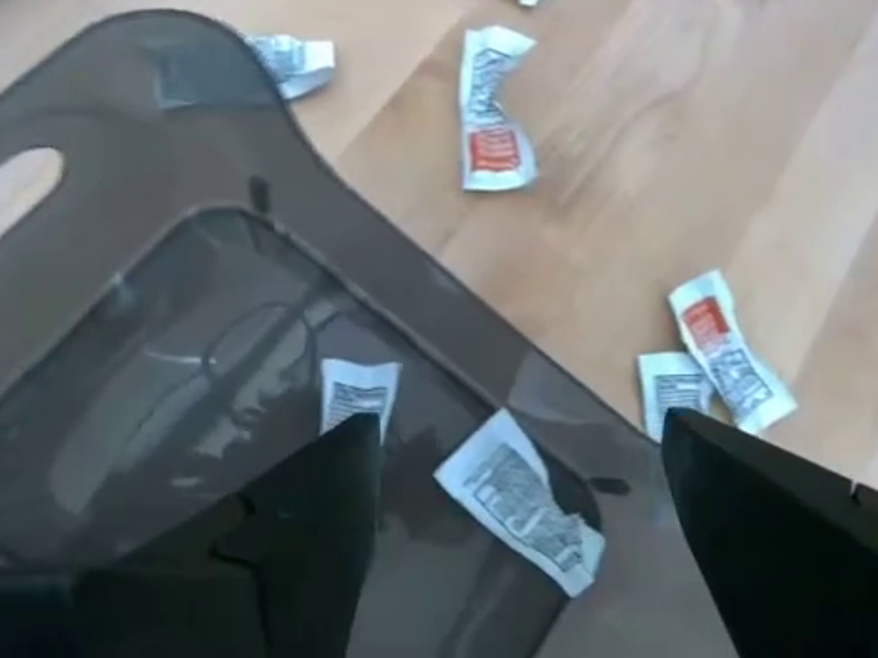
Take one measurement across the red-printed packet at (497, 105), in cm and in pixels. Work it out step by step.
Physical span ≈ 5.9 cm
Opposite edges: (496, 27), (499, 189)
Apparent span = √((499 - 496)² + (189 - 27)²) = 162 px
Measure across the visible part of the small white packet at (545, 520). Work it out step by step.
Physical span ≈ 5.8 cm
Opposite edges: (465, 440), (595, 570)
Apparent span = √((595 - 465)² + (570 - 440)²) = 184 px
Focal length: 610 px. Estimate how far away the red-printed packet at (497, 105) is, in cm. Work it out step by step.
Distance = focal length × physical span / apparent span = 610 × 5.9 / 162 = 22.2 cm
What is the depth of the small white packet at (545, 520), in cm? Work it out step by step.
Distance = focal length × physical span / apparent span = 610 × 5.8 / 184 = 19.2 cm
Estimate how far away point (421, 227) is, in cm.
21.0
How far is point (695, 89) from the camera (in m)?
0.250
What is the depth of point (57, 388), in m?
0.173
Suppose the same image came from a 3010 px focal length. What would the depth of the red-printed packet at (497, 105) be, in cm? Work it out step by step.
Distance = focal length × physical span / apparent span = 3010 × 5.9 / 162 = 109.6 cm
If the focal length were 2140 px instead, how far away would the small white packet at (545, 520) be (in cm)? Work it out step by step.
Distance = focal length × physical span / apparent span = 2140 × 5.8 / 184 = 67.5 cm
